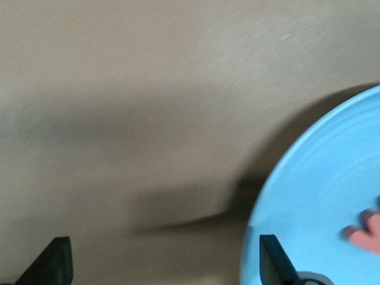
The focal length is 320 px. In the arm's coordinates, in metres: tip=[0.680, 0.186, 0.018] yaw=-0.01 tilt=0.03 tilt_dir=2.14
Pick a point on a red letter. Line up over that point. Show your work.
Red letter: at (379, 230)
Spot straight below the gripper: (168, 223)
Error right in the picture: about 0.117 m
Error up in the picture: about -0.002 m
Picture right, in the arm's axes = (cos(yaw), sin(yaw)) = (cos(-0.01), sin(-0.01)) = (1.000, -0.010)
Picture up, in the arm's axes = (-sin(yaw), cos(yaw)) = (0.010, 1.000)
Move = error right * picture right + error up * picture up = 0.117 * (1.000, -0.010) + (-0.002) * (0.010, 1.000) = (0.117, -0.003) m
Goal = tip + move = (0.680, 0.186) + (0.117, -0.003) = (0.797, 0.183) m
Distance to move = sqrt(0.117^2 + (-0.003)^2) = 0.117 m
Lined up before moving (within 0.02 m)? 0.117 >= 0.02, so no
